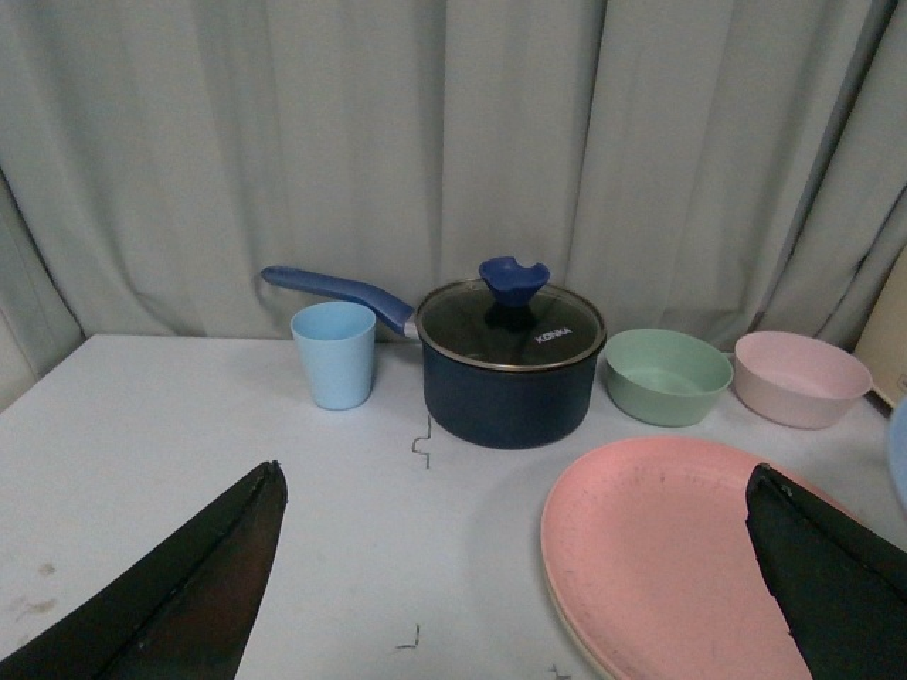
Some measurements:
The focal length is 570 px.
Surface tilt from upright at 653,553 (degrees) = 89
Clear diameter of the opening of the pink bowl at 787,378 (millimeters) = 111
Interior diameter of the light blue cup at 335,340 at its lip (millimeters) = 68
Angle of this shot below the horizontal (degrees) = 30
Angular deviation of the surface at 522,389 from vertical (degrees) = 7
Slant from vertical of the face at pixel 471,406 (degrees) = 5
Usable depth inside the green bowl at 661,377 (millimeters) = 43
